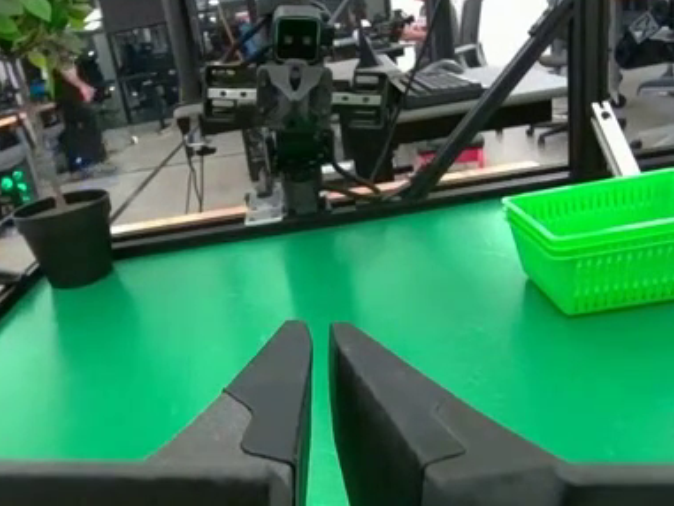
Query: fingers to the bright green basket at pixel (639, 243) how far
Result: 409 millimetres
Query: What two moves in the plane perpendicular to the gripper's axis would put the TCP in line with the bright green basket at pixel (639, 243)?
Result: 267 millimetres to the right; 78 millimetres down
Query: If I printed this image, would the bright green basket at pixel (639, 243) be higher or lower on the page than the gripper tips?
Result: higher
